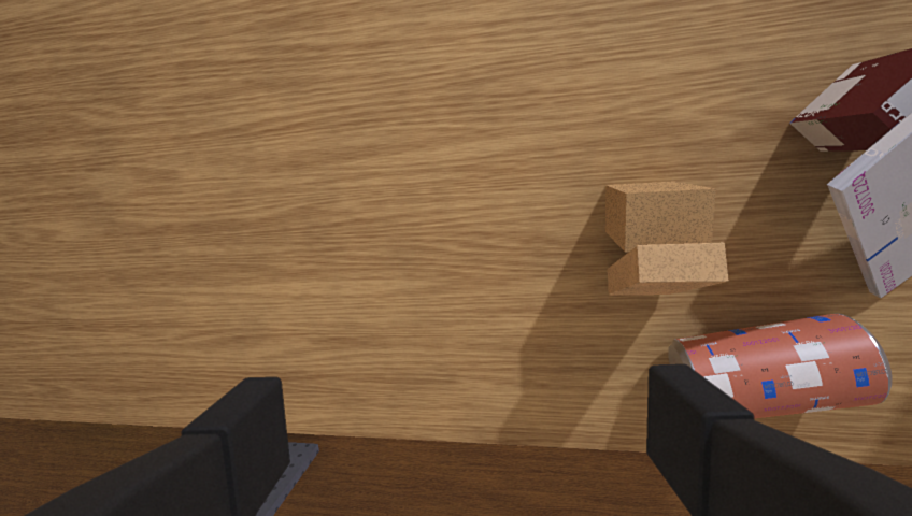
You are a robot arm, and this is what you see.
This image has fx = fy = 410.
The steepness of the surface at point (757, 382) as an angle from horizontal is 19 degrees.
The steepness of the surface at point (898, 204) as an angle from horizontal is 35 degrees.
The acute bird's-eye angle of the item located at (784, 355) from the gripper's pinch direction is 13 degrees.
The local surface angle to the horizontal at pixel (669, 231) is 0 degrees.
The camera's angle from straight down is 17 degrees.
